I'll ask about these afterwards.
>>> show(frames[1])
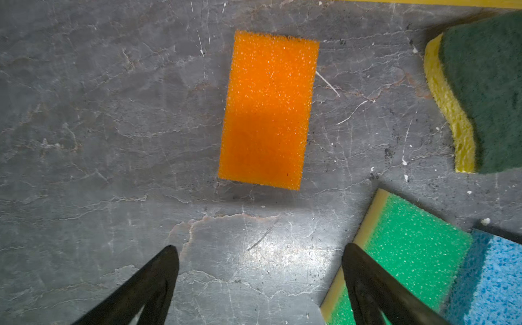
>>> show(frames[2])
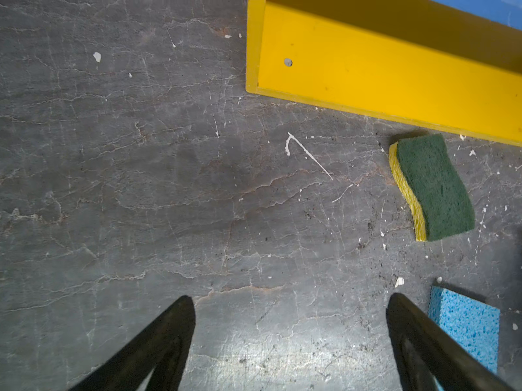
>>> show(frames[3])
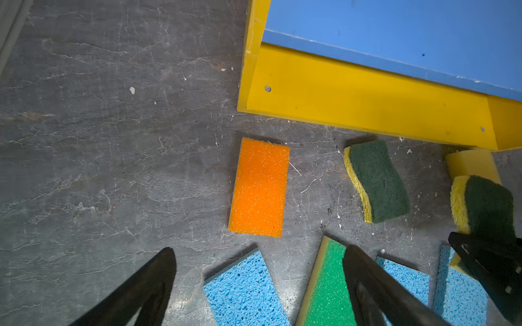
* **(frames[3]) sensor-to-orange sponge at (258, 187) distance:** 0.239 meters
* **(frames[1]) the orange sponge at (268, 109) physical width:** 0.068 meters
